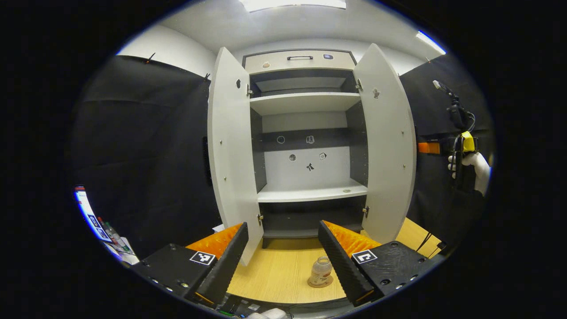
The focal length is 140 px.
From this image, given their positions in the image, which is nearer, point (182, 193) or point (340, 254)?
point (340, 254)

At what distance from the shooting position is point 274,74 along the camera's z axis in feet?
1.680

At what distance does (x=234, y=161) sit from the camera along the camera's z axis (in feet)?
1.233

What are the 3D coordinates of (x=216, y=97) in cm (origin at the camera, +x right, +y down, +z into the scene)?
(-15.9, -17.4, 28.3)

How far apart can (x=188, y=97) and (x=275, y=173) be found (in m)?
0.919

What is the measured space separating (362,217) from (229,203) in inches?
21.51

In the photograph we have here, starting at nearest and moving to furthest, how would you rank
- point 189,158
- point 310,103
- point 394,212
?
point 394,212, point 310,103, point 189,158

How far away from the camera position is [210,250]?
83 millimetres

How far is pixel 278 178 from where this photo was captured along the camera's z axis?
77.8cm

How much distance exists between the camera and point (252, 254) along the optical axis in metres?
0.388

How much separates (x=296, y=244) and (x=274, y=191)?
340mm

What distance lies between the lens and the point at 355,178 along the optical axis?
663mm

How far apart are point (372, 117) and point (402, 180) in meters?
0.271

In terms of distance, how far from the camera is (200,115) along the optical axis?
95.6 centimetres

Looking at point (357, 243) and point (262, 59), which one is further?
point (262, 59)

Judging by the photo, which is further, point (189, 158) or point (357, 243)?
point (189, 158)

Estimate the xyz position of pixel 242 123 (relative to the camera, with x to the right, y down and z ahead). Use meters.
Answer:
(-0.135, -0.141, 0.439)

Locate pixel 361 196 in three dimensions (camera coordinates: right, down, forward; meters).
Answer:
(0.355, 0.181, 0.553)

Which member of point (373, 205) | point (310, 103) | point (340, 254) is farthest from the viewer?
point (310, 103)

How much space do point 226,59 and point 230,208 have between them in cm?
48.9

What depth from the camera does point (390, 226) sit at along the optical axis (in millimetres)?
299

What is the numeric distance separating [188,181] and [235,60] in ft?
3.020

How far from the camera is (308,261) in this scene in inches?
17.90
